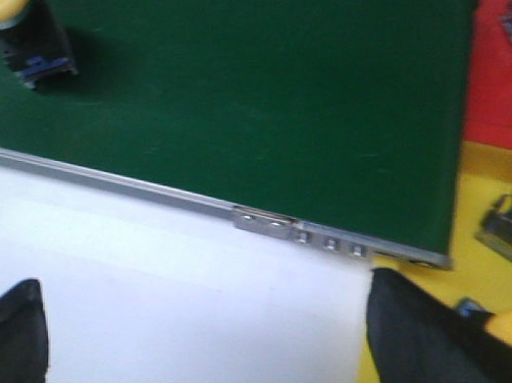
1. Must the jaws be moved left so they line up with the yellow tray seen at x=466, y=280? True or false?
false
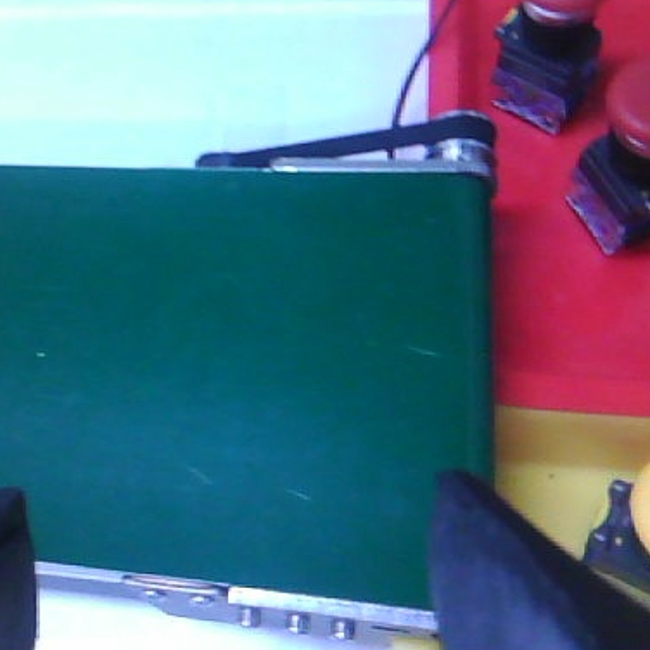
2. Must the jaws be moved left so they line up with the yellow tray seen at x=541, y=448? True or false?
false
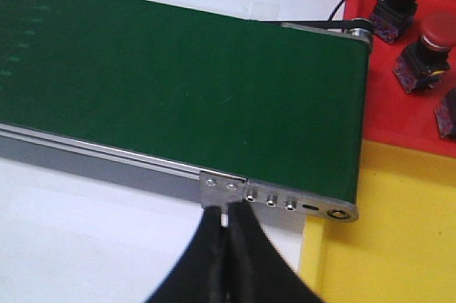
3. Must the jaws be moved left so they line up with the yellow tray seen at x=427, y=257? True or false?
false
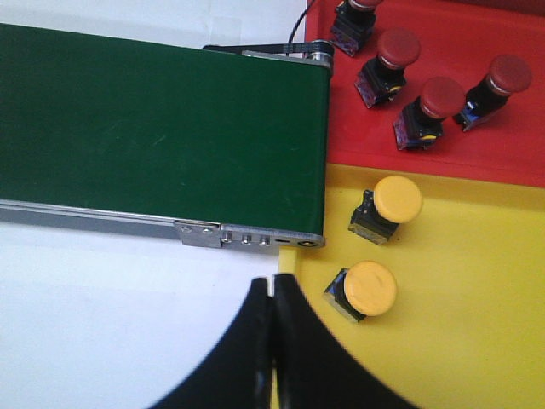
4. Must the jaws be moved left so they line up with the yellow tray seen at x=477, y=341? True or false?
false
